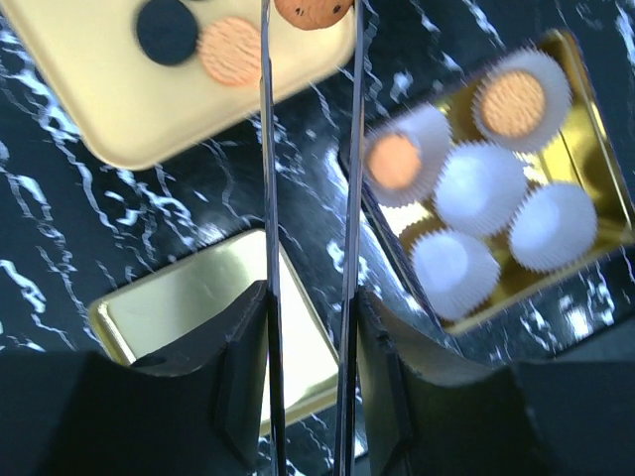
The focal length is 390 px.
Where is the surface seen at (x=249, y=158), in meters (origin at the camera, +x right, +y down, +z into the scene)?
(-0.056, -0.067, 0.310)

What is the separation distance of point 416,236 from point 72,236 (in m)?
0.278

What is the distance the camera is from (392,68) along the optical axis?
0.303 meters

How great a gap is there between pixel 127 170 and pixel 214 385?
11.30 inches

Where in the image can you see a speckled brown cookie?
[311, 8]

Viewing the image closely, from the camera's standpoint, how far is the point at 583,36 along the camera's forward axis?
1.004ft

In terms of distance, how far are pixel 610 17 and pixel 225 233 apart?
0.354 meters

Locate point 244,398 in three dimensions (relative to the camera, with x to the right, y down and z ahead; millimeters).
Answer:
(-18, 37, 92)

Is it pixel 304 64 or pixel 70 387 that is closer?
pixel 70 387

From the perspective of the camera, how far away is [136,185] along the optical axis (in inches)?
12.18

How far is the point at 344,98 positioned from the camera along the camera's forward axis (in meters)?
0.305

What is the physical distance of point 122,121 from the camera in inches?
11.60

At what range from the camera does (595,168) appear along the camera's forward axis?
29.1 cm

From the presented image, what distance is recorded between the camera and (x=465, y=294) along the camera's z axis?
0.310 meters

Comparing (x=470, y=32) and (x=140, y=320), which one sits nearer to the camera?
(x=470, y=32)

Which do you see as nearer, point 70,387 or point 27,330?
point 70,387

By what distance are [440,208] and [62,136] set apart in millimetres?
298

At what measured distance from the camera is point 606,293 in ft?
1.175
